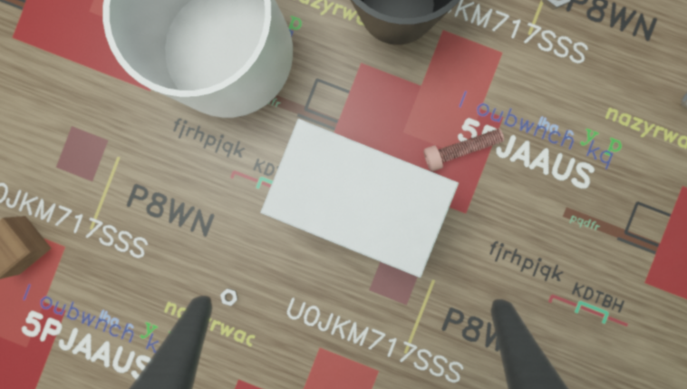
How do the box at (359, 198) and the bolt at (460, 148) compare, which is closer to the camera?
the box
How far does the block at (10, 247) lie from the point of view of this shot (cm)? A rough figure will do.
approx. 38 cm
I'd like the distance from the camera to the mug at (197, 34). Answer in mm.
approx. 397 mm
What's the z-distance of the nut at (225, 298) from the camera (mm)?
approx. 398 mm
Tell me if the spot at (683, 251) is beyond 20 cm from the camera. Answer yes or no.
yes
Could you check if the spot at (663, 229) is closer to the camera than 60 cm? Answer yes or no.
yes
